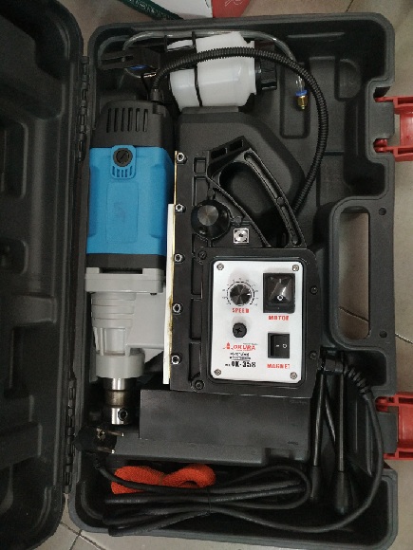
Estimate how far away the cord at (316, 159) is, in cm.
38.5
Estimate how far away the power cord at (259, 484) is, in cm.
39.7
